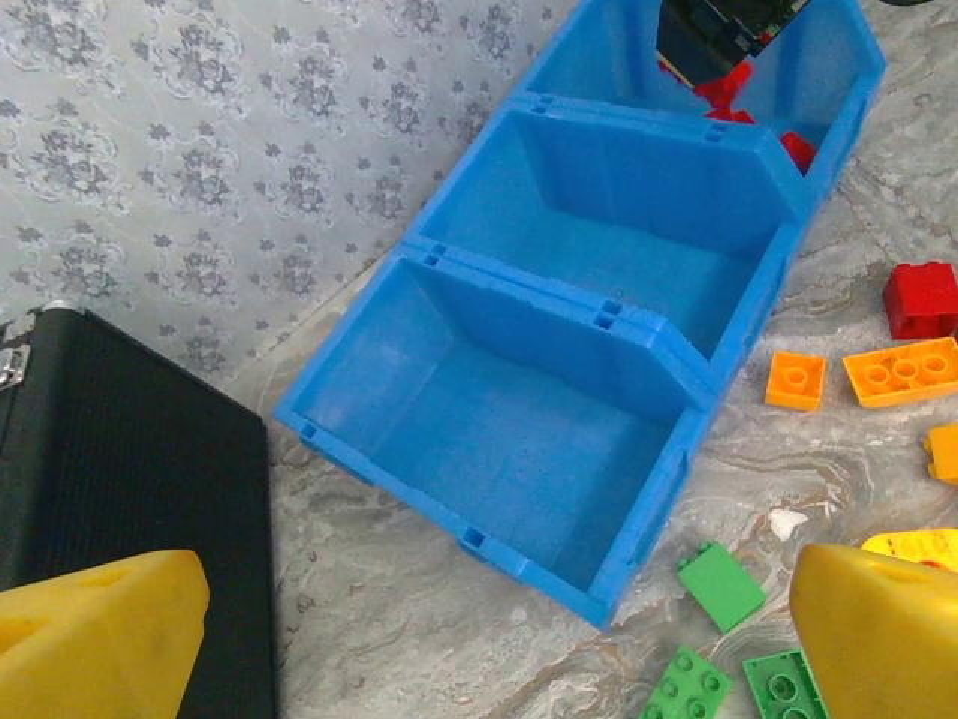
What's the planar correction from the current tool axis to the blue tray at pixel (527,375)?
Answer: 2.7cm right and 14.1cm down
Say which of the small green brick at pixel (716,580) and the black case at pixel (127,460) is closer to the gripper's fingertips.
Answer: the small green brick
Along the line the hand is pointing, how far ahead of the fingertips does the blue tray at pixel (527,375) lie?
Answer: ~35.0cm
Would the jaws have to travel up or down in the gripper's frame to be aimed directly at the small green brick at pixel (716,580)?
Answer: down
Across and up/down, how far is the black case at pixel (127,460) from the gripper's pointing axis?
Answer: 22.1cm left and 13.5cm down
